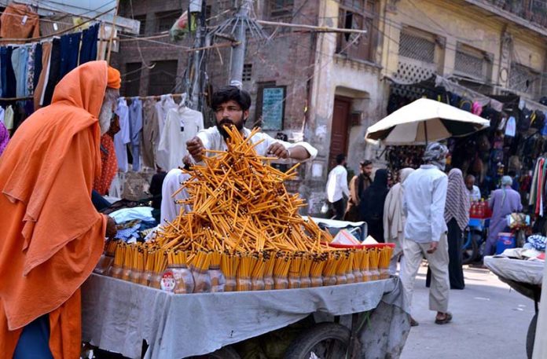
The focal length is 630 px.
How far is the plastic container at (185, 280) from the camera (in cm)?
280.1
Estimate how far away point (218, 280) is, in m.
2.930
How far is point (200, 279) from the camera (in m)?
2.865
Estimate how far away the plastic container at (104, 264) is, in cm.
325.8
